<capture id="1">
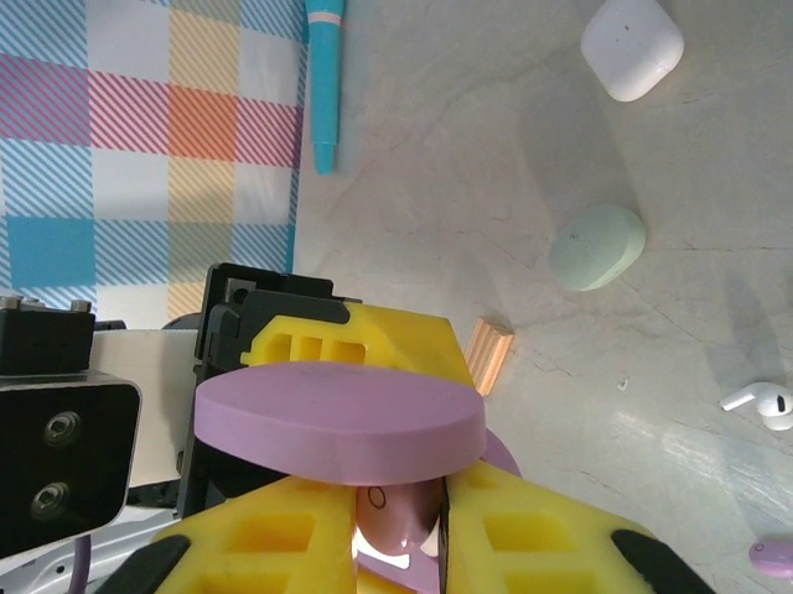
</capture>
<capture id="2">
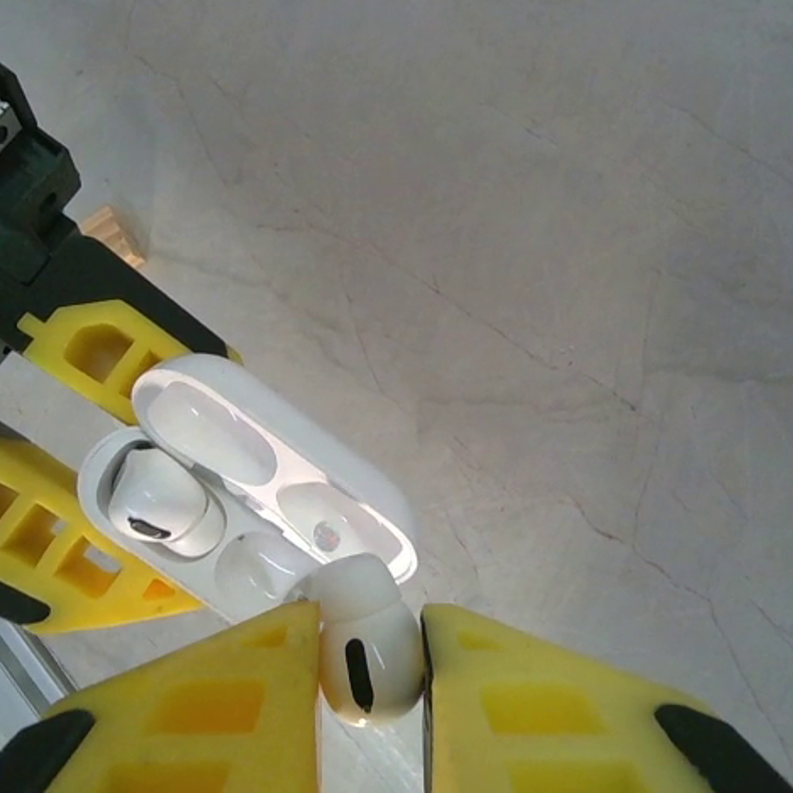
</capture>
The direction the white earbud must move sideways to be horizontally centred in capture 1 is left.
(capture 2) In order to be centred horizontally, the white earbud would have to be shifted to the right.
